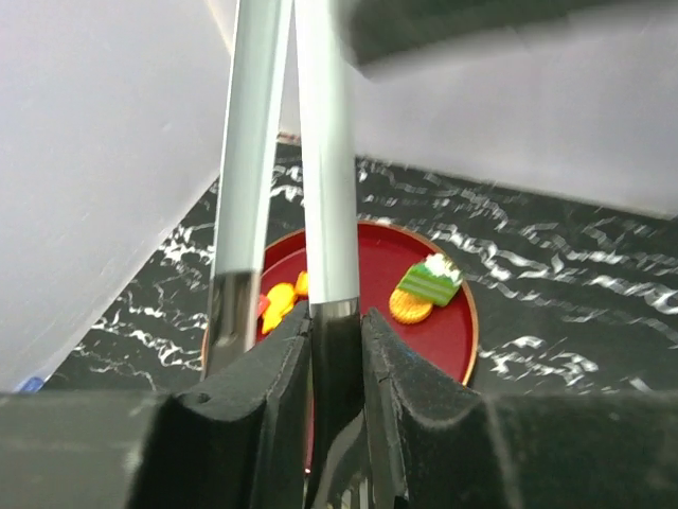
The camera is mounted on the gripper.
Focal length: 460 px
(1) What distance is point (616,51) from the camera at, in inches? A rough figure will do. Just the number.
Solution: 18
(2) What distance is point (127,251) from the camera at, in inches? A rough figure will do. Just the number.
Solution: 25
(3) What distance is point (282,199) from the camera at, in inches? A rough figure will do. Just the number.
Solution: 27
(4) What distance is point (540,124) from the camera at, in inches? A rough figure will do. Just the number.
Solution: 22
(5) What distance is point (540,99) from the camera at, in inches? A rough figure will do. Just the number.
Solution: 21
(6) What distance is point (420,396) from the camera at, in inches? A rough figure will do. Just the number.
Solution: 3
